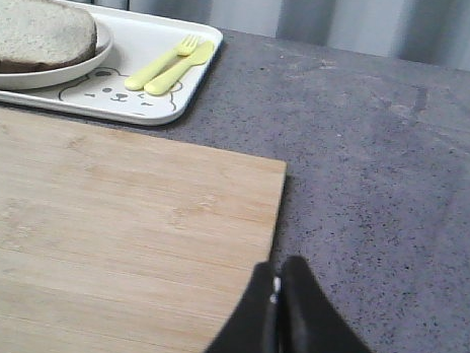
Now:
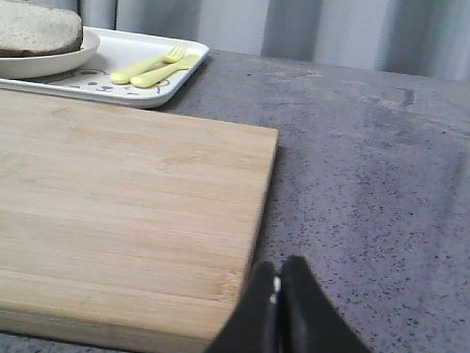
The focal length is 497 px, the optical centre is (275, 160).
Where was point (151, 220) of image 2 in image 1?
[163, 295]
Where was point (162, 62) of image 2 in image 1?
[176, 56]
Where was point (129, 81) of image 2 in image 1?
[143, 88]
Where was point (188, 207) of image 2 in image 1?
[198, 276]
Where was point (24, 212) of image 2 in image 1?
[49, 287]
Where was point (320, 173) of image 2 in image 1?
[324, 214]
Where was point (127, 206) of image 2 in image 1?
[141, 276]
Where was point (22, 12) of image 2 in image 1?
[36, 13]
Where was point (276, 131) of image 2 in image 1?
[284, 164]
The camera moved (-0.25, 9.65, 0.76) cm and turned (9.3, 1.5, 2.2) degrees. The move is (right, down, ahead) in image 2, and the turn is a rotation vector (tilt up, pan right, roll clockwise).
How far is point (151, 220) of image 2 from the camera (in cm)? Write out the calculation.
In image 1: (163, 295)
Lens distortion: small
With the camera's turn undone = (163, 295) rotated by (-9.3, -1.5, -2.2) degrees = (149, 393)
Disparity in y = 393 - 220 = 173 px
Pixels from centre = 393 - 160 = 233 px
Depth = (focal length × move down - pixels from centre × move ahead) / disparity = (497 × 9.65 - 233 × 0.76) / 173 = (4796.05 - 177.08) / 173 = 4618.97 / 173 = 26.7 cm
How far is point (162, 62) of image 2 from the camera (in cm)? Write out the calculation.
In image 1: (176, 56)
Lens distortion: small
With the camera's turn undone = (176, 56) rotated by (-9.3, -1.5, -2.2) degrees = (162, 142)
Disparity in y = 142 - 62 = 80 px
Pixels from centre = 142 - 160 = -18 px
Depth = (focal length × move down - pixels from centre × move ahead) / disparity = (497 × 9.65 - (-18) × 0.76) / 80 = (4796.05 - (-13.68)) / 80 = 4809.73 / 80 = 60.1 cm
